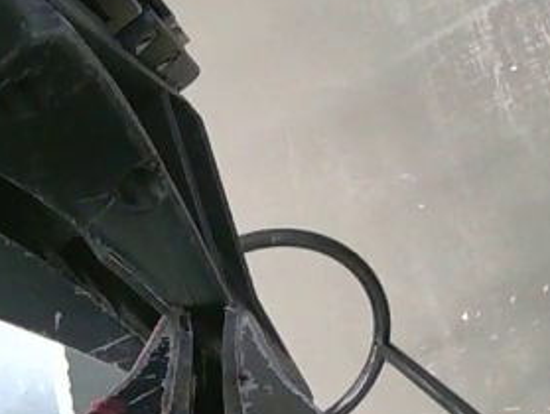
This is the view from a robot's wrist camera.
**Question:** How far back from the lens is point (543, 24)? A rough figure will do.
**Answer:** Approximately 35 centimetres

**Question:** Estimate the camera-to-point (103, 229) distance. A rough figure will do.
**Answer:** Approximately 13 centimetres

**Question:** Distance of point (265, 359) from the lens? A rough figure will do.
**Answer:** Approximately 12 centimetres

